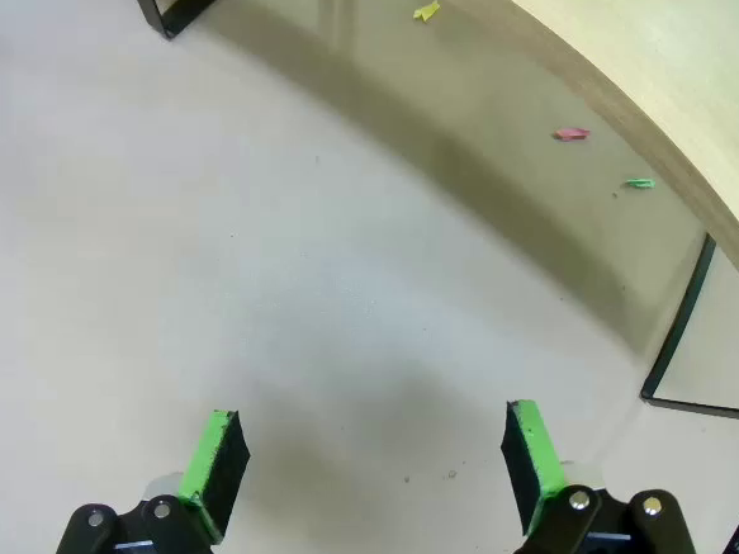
Estimate, in the real 3D scene, the distance from the green shred located at x=640, y=183 to the pink scrap located at x=573, y=133. In centimeters, please. A rough figure will do. Say it as you would aloud.
Six centimetres.
For this image, determine the depth of the yellow scrap located at x=427, y=12. In centimeters, please. A rough figure will do. Say it as you would aloud.
Twenty-eight centimetres.
What distance is the green shred located at x=640, y=183 from the camera at? In centimeters, please. A rough figure will do. Say it as you would aloud.
Twenty-nine centimetres.
How long would a straight line from the yellow scrap located at x=427, y=12 to the spot at pixel x=624, y=10 be? In centimeters, please. A rough figure will do. Say it as you would aloud.
Twenty centimetres.
Can you tell how far the pink scrap located at x=573, y=133 is from the camera? In centimeters, please. A rough figure will do. Say it as you would aloud.
Twenty-eight centimetres.
